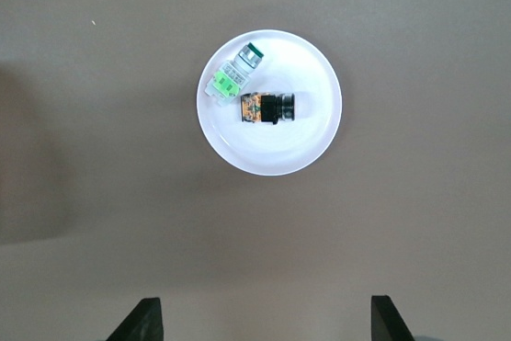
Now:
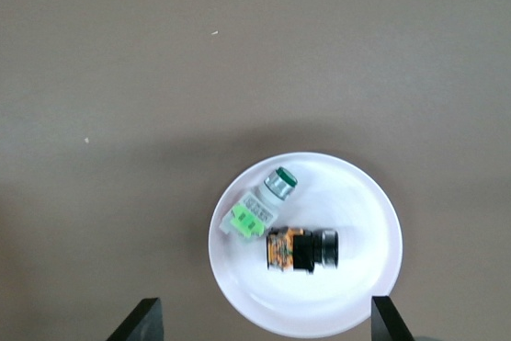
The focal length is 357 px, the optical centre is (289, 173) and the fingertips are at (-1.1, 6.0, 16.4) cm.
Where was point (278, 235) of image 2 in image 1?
[250, 96]
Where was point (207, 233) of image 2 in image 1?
[195, 96]
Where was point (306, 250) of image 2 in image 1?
[271, 106]
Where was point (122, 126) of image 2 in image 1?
[123, 10]
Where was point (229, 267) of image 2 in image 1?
[213, 123]
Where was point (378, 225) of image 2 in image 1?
[325, 91]
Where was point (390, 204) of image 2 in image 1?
[333, 73]
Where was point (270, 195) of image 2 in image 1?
[243, 63]
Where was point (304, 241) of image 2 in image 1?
[269, 99]
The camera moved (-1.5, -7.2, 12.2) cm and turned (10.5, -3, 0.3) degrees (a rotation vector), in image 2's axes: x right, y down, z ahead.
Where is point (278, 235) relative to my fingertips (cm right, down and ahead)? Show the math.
Same point in image 1: (250, 96)
Lens distortion: small
With the camera's turn undone = (250, 96) rotated by (-10.5, 3, -0.3) degrees = (269, 163)
Disparity in y = 163 − 235 = -72 px
Pixels from centre = 163 − 173 = -10 px
Depth = (focal length × move down − pixels from centre × move ahead) ÷ disparity = (357 × (-7.2) − (-10) × 12.2) ÷ (-72) = (-2570.4 − (-122)) ÷ (-72) = -2448.4 ÷ (-72) = 34.0 cm
Right of the camera = (x − centre x) × depth ÷ focal length = (278 − 289) × 34.0 ÷ 357 = -1.0 cm
Down from the camera = (y − centre y) × depth ÷ focal length = (235 − 173) × 34.0 ÷ 357 = 5.9 cm
Offset = (right, down, depth) − fingertips = (-1.0, 5.9, 34.0) − (-1.1, 6.0, 16.4) = (0.1, -0.1, 17.6) cm
Is that point where the fingertips would close? no
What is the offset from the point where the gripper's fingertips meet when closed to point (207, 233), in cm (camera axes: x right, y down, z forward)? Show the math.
Same point in image 1: (195, 96)
Lens distortion: small
With the camera's turn undone = (195, 96) rotated by (-10.5, 3, -0.3) degrees = (216, 164)
Disparity in y = 164 − 233 = -69 px
Pixels from centre = 164 − 173 = -9 px
Depth = (focal length × move down − pixels from centre × move ahead) ÷ disparity = (357 × (-7.2) − (-9) × 12.2) ÷ (-69) = (-2570.4 − (-109.8)) ÷ (-69) = -2460.6 ÷ (-69) = 35.7 cm
Right of the camera = (x − centre x) × depth ÷ focal length = (207 − 289) × 35.7 ÷ 357 = -8.2 cm
Down from the camera = (y − centre y) × depth ÷ focal length = (233 − 173) × 35.7 ÷ 357 = 6.0 cm
Offset = (right, down, depth) − fingertips = (-8.2, 6.0, 35.7) − (-1.1, 6.0, 16.4) = (-7.1, 0.0, 19.3) cm
Is that point where the fingertips would close? no
